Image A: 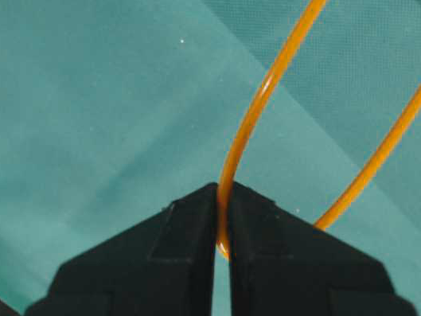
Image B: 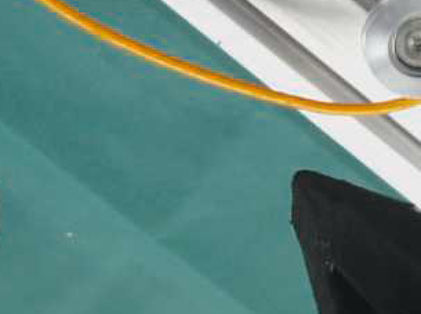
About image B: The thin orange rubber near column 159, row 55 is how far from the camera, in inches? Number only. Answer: 11.6
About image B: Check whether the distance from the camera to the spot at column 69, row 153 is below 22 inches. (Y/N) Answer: Y
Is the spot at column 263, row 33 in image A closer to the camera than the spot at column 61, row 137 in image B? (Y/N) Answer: Y
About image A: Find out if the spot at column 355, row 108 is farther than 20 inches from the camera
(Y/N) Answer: N
